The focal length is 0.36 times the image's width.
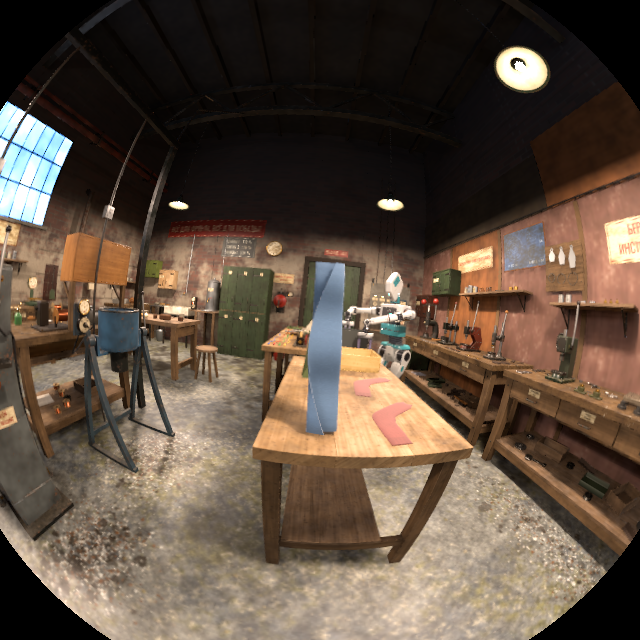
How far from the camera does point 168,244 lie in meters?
4.65

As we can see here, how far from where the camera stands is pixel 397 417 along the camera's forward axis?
818 millimetres

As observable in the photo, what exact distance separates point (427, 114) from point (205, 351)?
6.15 metres

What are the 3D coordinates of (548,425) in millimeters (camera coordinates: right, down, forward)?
(2195, 1013, 1254)

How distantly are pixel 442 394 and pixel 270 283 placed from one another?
11.812 feet

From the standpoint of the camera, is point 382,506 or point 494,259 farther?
point 494,259

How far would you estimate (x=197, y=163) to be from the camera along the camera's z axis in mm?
4520

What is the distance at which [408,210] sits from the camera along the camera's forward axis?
4693 millimetres

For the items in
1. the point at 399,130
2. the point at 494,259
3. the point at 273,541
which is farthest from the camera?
the point at 399,130

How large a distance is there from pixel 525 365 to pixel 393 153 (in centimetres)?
554.9

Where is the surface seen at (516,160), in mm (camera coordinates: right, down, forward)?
(2545, -2066, 1675)

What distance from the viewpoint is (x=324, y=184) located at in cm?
463.3

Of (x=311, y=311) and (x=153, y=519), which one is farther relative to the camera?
(x=311, y=311)

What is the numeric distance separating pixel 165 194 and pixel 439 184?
6775 millimetres

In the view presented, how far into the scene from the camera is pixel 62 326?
36.92 inches

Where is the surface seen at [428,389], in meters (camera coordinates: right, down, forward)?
(1.494, 0.957, 2.834)

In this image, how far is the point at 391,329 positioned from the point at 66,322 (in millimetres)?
3206

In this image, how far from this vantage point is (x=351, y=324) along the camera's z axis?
2387 millimetres

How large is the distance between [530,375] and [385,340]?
3.64m

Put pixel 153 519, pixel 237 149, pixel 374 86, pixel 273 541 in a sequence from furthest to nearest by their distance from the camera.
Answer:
1. pixel 237 149
2. pixel 374 86
3. pixel 153 519
4. pixel 273 541

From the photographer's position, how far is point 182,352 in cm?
400.9

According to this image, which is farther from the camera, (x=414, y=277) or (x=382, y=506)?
(x=414, y=277)

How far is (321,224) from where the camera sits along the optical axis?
469.4cm
